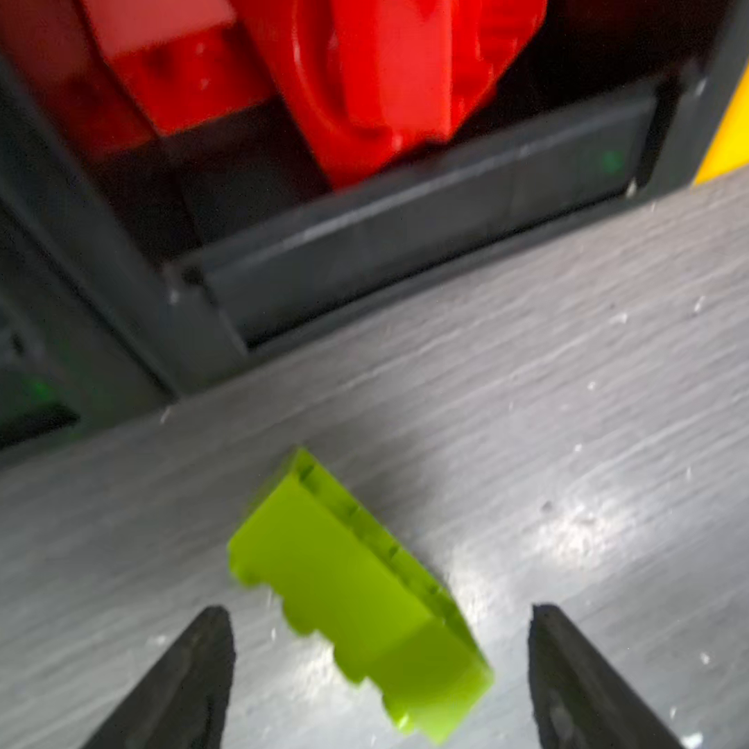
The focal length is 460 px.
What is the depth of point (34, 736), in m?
0.122
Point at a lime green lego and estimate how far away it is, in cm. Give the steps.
Position in the image: (356, 592)
Endpoints: (259, 503), (475, 703)
Apparent size = √((475 − 259)² + (703 − 503)²) = 294 px
True size ≈ 6.3 cm
Depth = focal length × true size ÷ apparent size = 460 × 6.3 ÷ 294 = 9.9 cm
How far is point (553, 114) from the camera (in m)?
0.086
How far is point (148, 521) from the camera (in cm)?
12.3
